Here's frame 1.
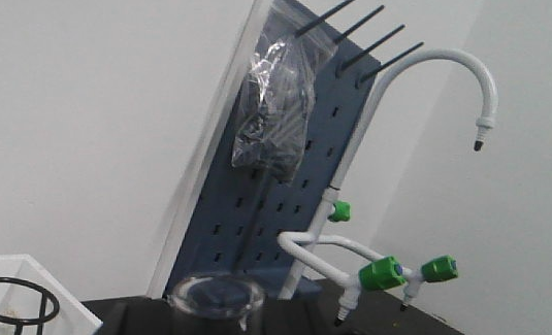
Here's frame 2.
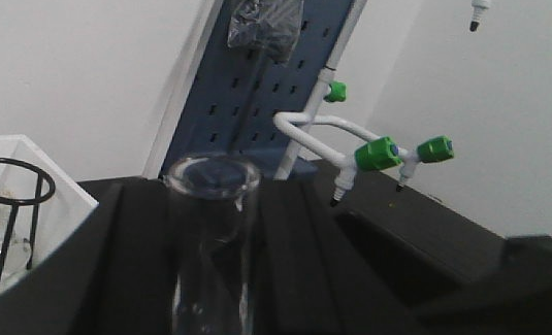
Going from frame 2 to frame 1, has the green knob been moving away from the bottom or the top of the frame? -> the top
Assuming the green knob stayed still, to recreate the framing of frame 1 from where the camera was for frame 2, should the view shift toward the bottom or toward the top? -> toward the top
